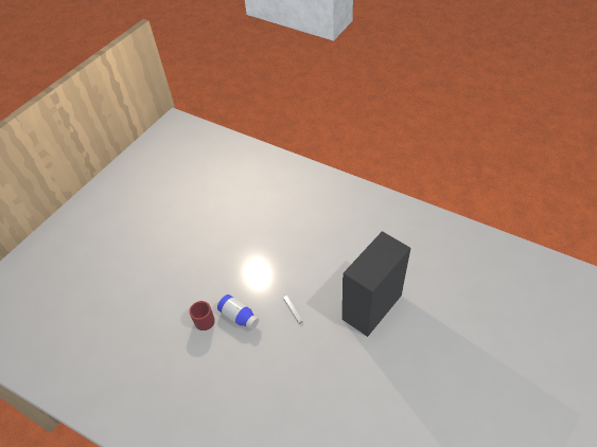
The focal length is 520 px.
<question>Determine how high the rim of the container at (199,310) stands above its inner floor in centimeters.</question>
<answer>5</answer>
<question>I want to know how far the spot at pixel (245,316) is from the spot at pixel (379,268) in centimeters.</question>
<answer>34</answer>
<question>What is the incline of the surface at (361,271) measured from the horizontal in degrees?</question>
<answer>0</answer>
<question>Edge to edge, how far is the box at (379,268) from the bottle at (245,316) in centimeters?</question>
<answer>19</answer>
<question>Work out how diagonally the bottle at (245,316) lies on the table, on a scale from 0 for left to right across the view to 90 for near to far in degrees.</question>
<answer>39</answer>
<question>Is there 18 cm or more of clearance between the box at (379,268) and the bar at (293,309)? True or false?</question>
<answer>false</answer>
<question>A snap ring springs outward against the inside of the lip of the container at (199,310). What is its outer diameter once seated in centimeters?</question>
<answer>4</answer>
